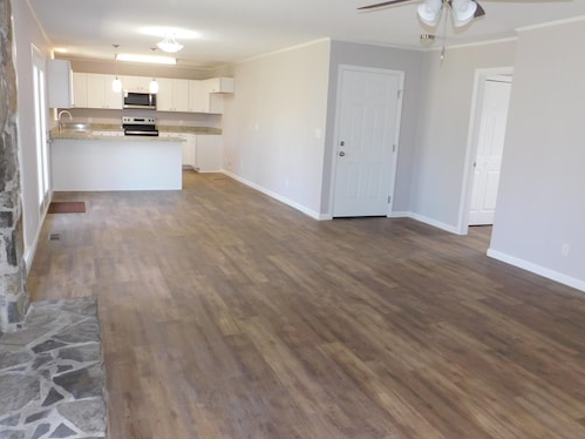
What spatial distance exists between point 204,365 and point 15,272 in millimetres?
1179

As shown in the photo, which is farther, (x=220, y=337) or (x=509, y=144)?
(x=509, y=144)

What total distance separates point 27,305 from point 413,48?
5.89 metres

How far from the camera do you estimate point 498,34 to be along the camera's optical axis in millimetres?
5420

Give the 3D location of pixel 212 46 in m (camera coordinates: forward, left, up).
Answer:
(7.71, 1.26, 2.73)

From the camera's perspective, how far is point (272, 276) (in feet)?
14.7

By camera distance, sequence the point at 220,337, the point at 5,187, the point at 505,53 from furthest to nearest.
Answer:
the point at 505,53 → the point at 220,337 → the point at 5,187

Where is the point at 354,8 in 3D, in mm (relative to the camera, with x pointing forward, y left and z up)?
(4540, -580, 1963)

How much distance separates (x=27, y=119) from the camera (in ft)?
14.4

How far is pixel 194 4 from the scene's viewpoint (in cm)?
472

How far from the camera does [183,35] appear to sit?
6797 millimetres

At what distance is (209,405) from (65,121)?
9.51 metres

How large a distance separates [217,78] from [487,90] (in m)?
6.22

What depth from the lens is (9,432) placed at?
193 centimetres

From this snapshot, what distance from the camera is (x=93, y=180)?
26.9ft

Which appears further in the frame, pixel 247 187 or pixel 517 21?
pixel 247 187

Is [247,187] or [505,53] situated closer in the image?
[505,53]

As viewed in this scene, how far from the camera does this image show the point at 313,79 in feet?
22.5

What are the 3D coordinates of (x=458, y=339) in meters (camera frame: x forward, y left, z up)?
(3.38, -1.16, -0.84)

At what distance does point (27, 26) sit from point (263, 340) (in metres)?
4.09

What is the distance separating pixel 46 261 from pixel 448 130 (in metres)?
5.11

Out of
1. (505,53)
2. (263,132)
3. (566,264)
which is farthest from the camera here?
(263,132)

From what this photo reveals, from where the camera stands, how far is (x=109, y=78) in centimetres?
1062
